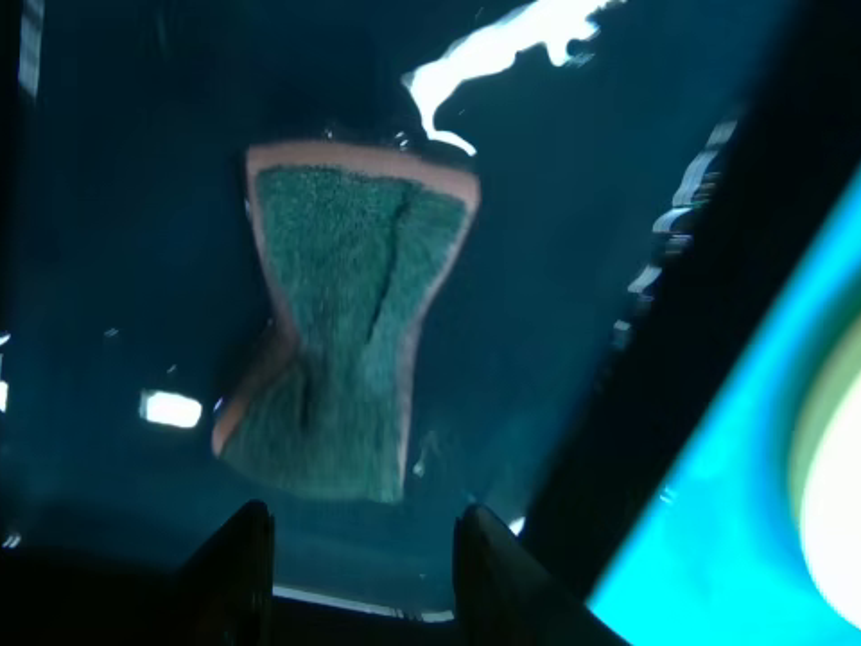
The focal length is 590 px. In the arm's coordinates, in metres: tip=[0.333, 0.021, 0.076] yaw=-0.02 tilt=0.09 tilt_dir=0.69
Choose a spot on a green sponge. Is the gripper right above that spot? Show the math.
Green sponge: at (336, 323)
Where the gripper would land: (348, 372)
Offset right in the picture ≈ -0.003 m
Offset up in the picture ≈ 0.014 m
Picture right, in the arm's axes = (cos(yaw), sin(yaw)) = (cos(-0.02), sin(-0.02)) = (1.000, -0.020)
Picture up, in the arm's axes = (-sin(yaw), cos(yaw)) = (0.020, 1.000)
Move = offset right × picture right + offset up × picture up = -0.003 × (1.000, -0.020) + 0.014 × (0.020, 1.000) = (-0.003, 0.014) m
Goal = tip + move = (0.333, 0.021) + (-0.003, 0.014) = (0.330, 0.035) m
Length of the move = √((-0.003)² + 0.014²) = 0.014 m
Lined up (within 0.02 m)? 0.014 < 0.02, so yes
